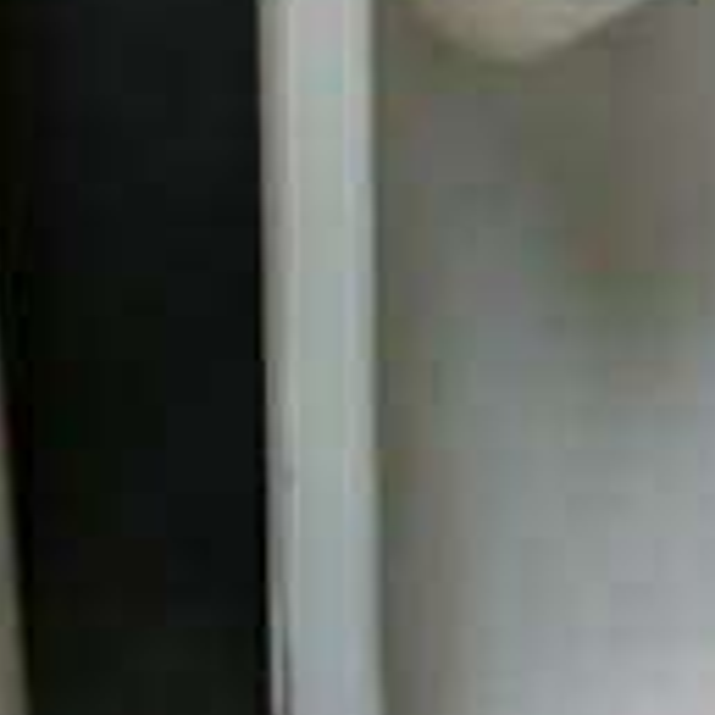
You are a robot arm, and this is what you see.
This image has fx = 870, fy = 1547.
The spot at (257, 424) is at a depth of 10.7 centimeters.
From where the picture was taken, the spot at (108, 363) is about 10.5 centimeters away.
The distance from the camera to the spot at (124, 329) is 10.5 centimeters.
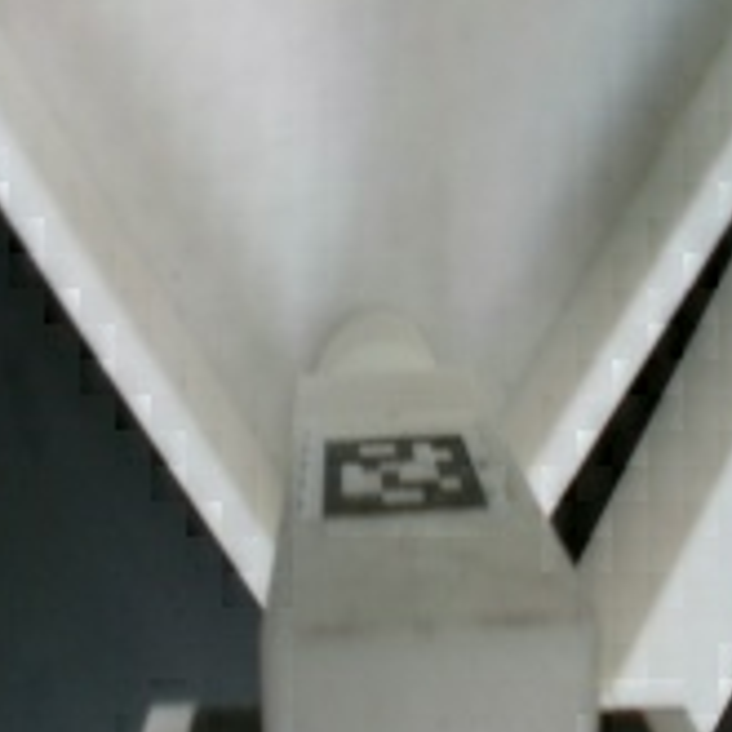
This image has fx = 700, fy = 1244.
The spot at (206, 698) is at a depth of 16.5 centimeters.
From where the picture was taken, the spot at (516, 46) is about 14.9 centimeters away.
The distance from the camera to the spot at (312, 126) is 15.0 centimeters.
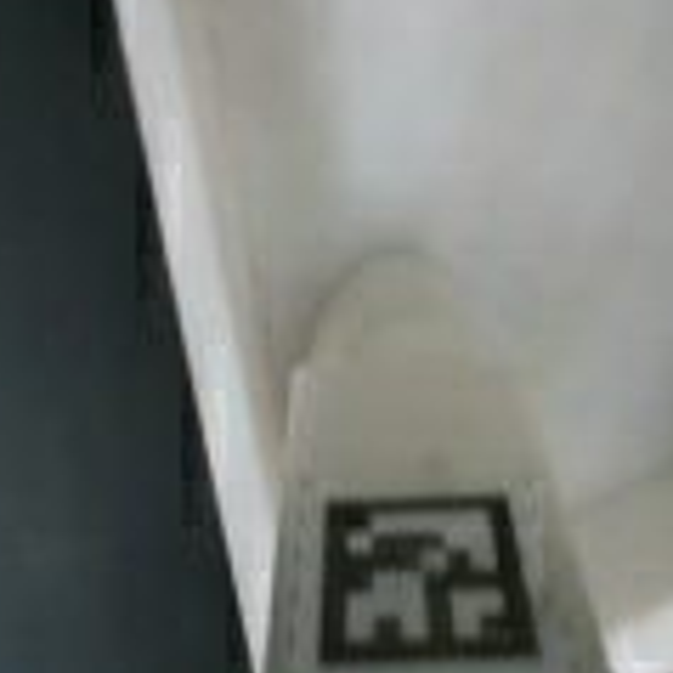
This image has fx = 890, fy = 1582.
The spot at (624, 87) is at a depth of 14.3 centimeters.
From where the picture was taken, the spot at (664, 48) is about 14.2 centimeters away.
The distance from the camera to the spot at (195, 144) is 11.8 centimeters.
